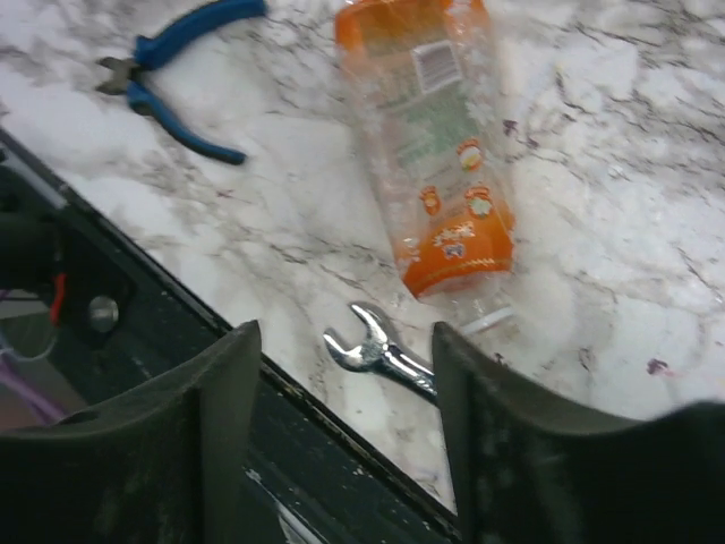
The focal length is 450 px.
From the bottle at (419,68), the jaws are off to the left as seen in the photo.
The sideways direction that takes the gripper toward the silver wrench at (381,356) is right.
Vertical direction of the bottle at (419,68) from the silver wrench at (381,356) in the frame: up
